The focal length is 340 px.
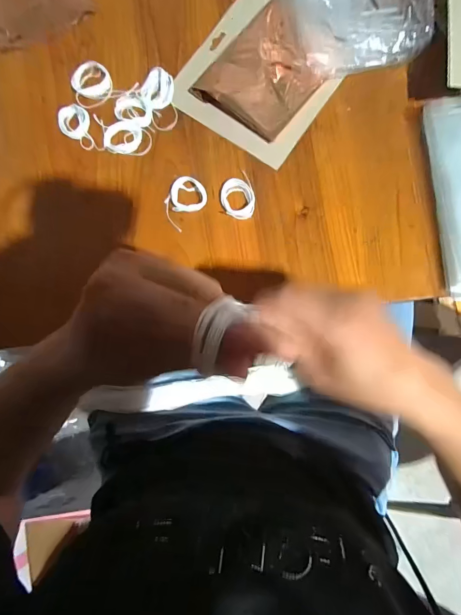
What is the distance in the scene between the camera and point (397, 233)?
36.3 centimetres

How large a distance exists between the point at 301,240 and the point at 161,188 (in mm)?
166

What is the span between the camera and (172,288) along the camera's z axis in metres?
0.164

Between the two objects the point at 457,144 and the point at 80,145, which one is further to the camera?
the point at 80,145

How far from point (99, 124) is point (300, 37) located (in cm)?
24.8

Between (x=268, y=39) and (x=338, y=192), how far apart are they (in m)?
0.196

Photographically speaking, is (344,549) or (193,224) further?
(193,224)

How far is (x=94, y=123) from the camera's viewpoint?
1.294 feet

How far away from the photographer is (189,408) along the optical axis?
1.481 feet

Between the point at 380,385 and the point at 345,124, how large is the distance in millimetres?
306

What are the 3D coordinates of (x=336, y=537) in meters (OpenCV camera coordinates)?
(0.081, 0.177, 0.262)

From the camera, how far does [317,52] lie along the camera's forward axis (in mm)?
382

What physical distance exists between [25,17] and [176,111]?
0.227 metres

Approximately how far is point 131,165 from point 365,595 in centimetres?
43.8

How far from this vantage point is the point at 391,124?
37.4 cm

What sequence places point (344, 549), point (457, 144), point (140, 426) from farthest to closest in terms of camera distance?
point (140, 426)
point (457, 144)
point (344, 549)

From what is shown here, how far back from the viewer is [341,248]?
36.7cm

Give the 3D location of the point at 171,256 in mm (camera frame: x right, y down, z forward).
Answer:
(-64, -55, 370)

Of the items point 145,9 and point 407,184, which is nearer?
point 407,184

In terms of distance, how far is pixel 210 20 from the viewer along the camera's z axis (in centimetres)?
41.1

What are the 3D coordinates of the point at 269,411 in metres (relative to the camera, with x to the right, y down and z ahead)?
(0.055, 0.148, 0.486)

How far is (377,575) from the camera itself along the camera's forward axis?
234mm

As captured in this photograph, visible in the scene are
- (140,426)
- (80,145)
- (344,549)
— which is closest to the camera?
(344,549)
